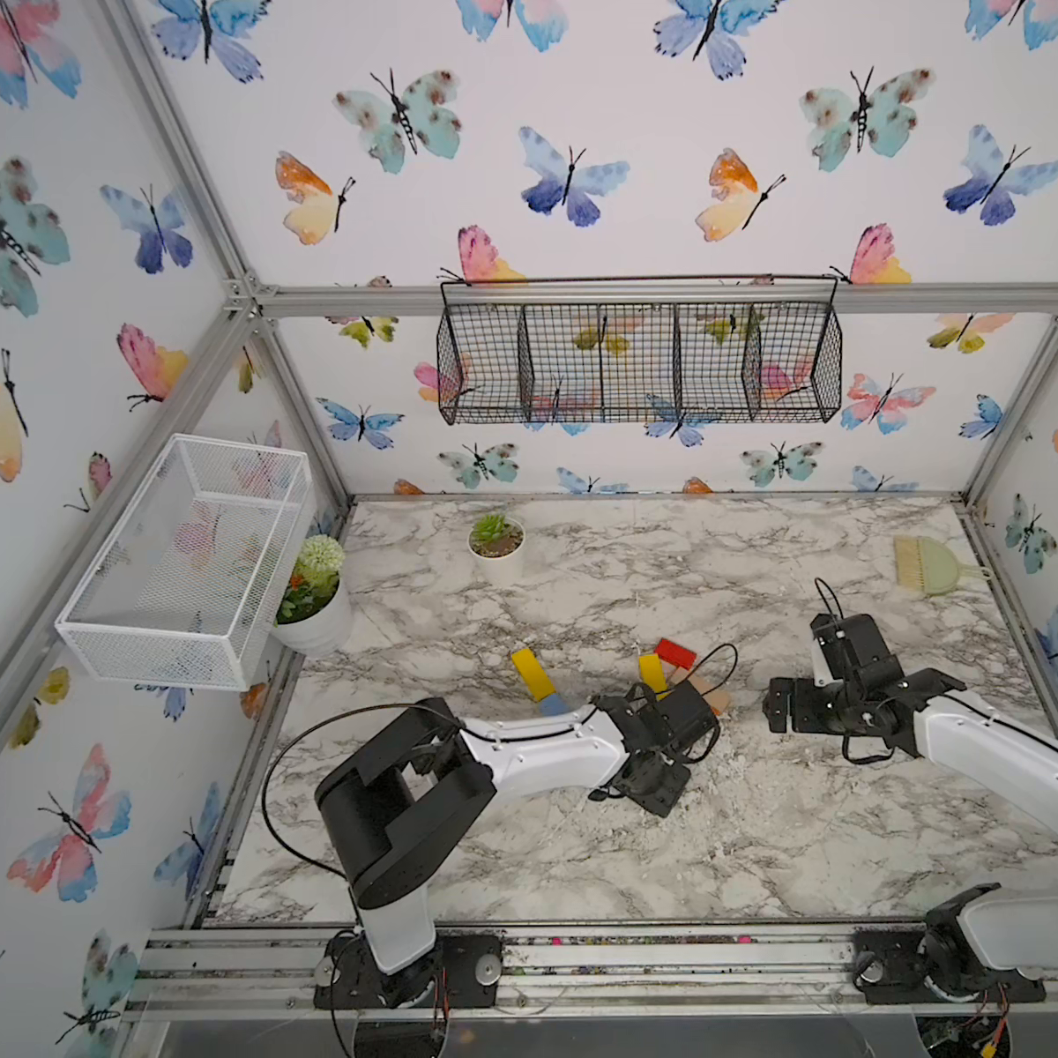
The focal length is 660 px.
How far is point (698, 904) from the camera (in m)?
0.804
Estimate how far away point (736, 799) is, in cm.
88.4
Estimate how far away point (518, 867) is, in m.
0.830
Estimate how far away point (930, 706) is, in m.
0.607
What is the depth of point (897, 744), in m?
0.643
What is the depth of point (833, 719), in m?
0.764
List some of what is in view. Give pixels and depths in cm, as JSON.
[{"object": "yellow block long", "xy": [541, 688], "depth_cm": 98.3}, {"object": "small potted succulent", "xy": [496, 540], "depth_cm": 105.8}, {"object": "aluminium front rail", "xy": [799, 964], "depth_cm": 76.4}, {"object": "red block", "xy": [673, 652], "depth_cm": 103.2}]
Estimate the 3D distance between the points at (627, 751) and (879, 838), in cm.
44.1
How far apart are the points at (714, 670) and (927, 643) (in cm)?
34.1
